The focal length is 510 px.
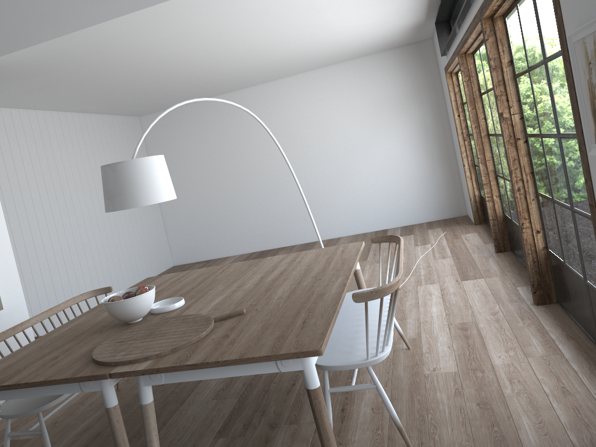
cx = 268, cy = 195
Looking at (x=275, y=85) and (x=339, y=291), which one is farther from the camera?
(x=275, y=85)

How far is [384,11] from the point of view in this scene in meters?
5.69

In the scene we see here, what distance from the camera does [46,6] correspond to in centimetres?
173

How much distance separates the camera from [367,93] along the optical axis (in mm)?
8365

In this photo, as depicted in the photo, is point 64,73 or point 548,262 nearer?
point 548,262

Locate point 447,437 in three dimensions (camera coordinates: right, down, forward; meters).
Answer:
(0.87, 1.17, 2.48)

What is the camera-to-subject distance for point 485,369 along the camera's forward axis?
120 inches

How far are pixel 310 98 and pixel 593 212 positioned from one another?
6.72 meters

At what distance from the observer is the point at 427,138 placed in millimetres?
8209

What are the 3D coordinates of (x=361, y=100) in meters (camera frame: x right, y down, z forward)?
(1.52, -1.55, 8.40)

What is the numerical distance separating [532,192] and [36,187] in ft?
18.5

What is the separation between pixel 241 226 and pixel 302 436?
650 cm

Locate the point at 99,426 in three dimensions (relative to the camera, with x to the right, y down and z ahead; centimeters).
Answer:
(-112, 155, 345)

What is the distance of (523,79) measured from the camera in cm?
351

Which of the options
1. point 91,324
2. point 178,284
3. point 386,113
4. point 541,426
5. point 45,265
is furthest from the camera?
point 386,113

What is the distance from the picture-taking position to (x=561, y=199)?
3.17 m

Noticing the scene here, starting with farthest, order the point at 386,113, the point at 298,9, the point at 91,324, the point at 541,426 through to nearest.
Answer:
the point at 386,113 > the point at 298,9 > the point at 91,324 > the point at 541,426

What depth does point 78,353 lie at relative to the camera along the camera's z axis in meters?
2.59

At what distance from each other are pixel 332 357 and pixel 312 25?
4.04 m

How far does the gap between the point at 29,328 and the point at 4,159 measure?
258cm

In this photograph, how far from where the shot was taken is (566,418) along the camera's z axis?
2.42 meters

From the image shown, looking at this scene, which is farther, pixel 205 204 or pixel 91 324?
pixel 205 204

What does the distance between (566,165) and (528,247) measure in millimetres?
1099
